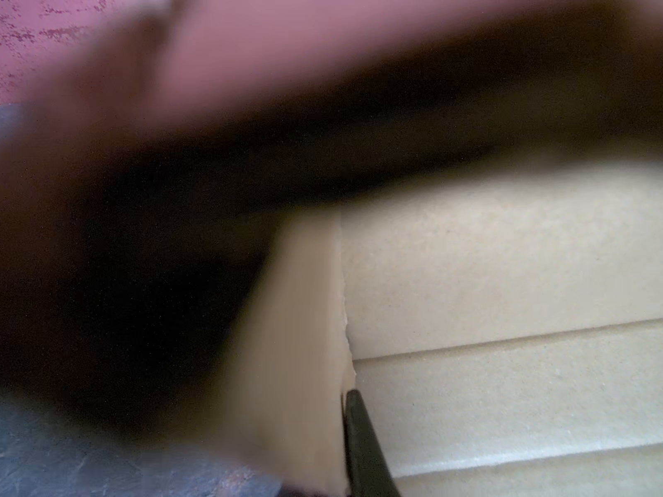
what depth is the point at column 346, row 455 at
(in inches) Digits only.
3.0
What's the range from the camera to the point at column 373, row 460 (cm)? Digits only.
6.5
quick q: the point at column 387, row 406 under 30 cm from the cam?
yes
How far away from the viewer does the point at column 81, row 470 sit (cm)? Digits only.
14.7
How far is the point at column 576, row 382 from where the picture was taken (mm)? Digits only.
133
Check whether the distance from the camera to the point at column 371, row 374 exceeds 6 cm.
yes
